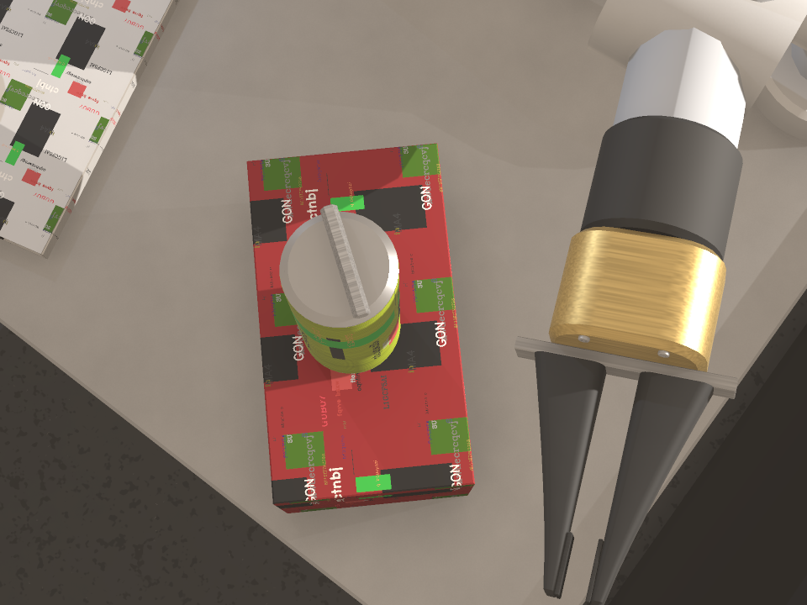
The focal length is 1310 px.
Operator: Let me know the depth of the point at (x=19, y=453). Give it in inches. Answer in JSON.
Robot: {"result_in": 60.6}
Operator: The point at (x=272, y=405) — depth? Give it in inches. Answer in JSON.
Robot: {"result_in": 27.6}
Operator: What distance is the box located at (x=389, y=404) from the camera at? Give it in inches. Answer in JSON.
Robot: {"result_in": 27.6}
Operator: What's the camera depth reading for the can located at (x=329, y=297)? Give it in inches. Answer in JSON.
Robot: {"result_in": 22.6}
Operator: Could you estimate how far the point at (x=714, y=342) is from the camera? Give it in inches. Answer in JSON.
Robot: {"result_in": 31.3}
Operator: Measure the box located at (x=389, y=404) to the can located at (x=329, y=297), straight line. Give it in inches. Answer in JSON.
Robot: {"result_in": 5.5}
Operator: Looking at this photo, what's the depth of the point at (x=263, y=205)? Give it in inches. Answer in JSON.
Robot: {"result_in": 28.5}
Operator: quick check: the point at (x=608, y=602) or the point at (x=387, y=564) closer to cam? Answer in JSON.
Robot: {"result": "point at (x=387, y=564)"}
